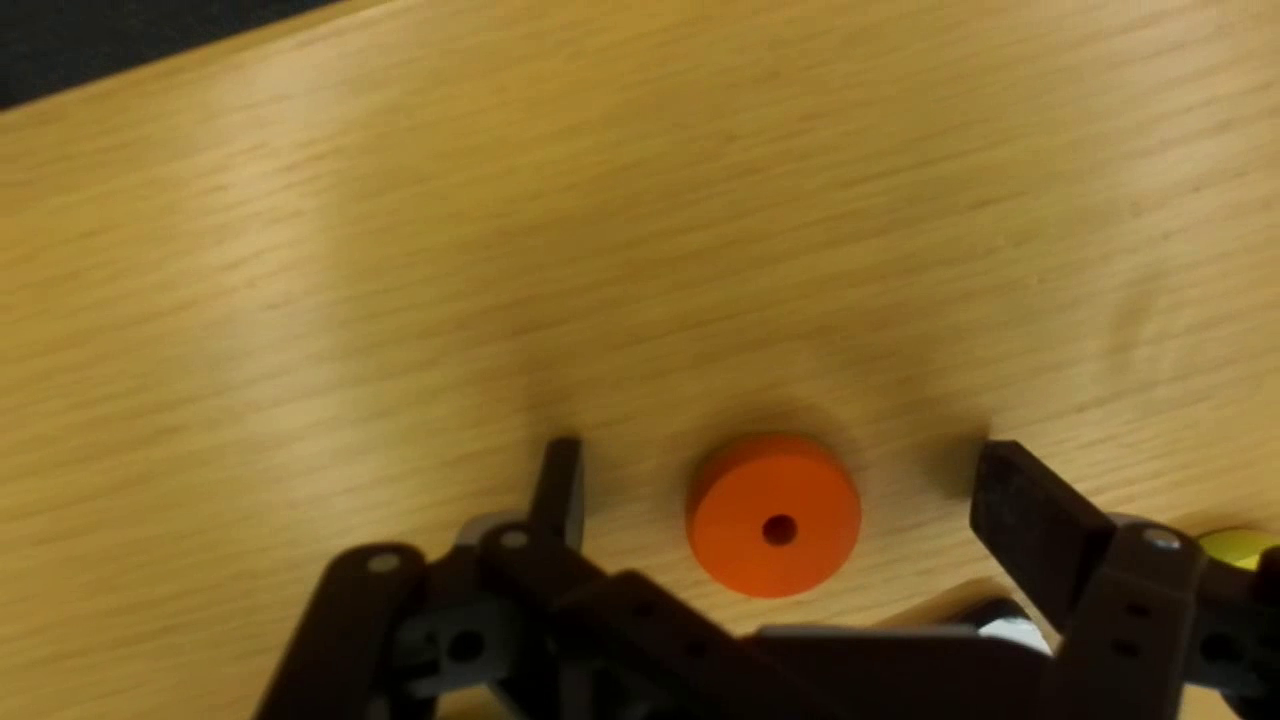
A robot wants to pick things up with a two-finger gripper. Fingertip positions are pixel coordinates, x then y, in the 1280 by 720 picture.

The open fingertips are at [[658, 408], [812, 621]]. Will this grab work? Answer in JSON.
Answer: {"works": true}

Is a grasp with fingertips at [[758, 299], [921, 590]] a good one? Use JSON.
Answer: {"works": false, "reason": "slips"}

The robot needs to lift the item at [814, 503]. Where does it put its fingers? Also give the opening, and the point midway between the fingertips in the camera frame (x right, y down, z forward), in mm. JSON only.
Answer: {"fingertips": [[642, 549], [898, 459]], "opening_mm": 59, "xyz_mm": [27, 31, 160]}

